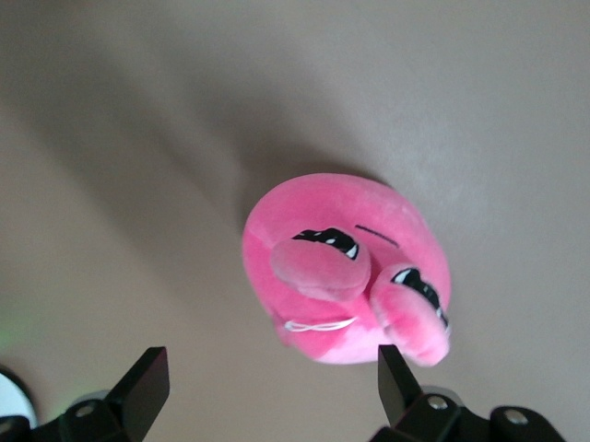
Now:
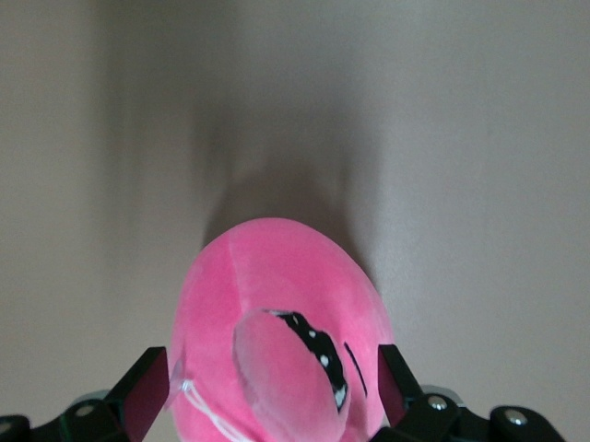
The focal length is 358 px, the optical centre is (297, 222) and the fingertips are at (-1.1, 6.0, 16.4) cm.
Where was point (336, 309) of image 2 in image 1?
[335, 210]
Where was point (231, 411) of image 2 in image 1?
[320, 315]
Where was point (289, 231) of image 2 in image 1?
[277, 193]
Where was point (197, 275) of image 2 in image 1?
[248, 261]
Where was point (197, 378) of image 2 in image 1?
[292, 317]
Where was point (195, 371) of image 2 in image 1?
[288, 314]
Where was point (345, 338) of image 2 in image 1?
[354, 222]
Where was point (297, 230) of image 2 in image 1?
[283, 188]
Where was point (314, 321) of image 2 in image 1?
[322, 228]
